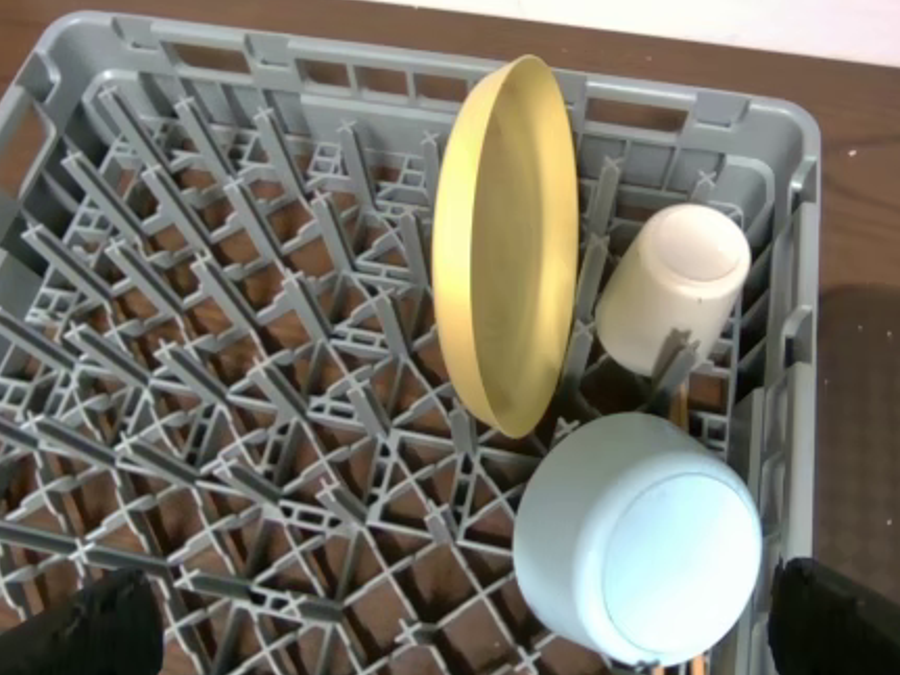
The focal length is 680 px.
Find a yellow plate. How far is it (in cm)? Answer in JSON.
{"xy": [504, 220], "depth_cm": 37.3}
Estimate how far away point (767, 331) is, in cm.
38.4
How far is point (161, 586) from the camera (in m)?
0.389
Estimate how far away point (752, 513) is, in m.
0.305
